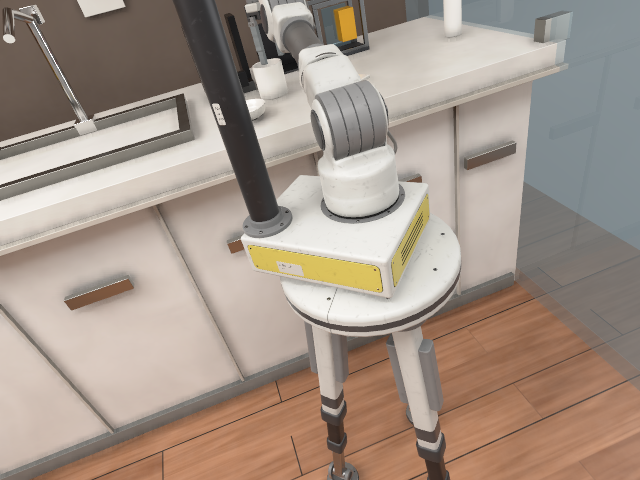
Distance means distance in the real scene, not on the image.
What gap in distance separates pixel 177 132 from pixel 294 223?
574mm

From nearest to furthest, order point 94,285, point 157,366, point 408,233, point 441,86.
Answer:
point 408,233 < point 441,86 < point 94,285 < point 157,366

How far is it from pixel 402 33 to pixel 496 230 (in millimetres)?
826

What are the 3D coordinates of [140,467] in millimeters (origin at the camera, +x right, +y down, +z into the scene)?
(-617, 782, 1468)

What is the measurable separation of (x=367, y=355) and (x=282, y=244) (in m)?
1.08

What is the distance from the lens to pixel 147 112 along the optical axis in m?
1.42

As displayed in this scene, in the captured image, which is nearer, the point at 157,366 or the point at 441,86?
the point at 441,86

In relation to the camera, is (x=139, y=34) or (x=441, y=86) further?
(x=139, y=34)

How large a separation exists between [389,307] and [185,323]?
0.92 m

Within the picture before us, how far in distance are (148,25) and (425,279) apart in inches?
61.25

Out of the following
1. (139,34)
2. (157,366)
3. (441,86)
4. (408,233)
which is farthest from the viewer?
(139,34)

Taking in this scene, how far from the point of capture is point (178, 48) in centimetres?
172.7

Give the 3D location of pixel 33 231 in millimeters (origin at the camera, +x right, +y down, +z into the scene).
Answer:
(-679, -20, 1012)

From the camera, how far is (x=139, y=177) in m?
1.02

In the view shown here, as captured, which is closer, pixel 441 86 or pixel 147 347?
pixel 441 86

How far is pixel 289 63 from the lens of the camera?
1564 millimetres

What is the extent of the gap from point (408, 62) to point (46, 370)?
57.74 inches

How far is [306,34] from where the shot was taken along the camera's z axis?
766 mm

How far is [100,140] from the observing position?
1.31 meters

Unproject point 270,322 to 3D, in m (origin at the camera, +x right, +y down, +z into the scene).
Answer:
(-0.174, 0.290, 1.502)

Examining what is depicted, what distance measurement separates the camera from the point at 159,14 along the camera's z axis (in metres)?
1.65

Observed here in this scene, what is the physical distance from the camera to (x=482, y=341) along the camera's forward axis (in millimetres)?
1594

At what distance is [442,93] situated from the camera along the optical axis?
45.33 inches
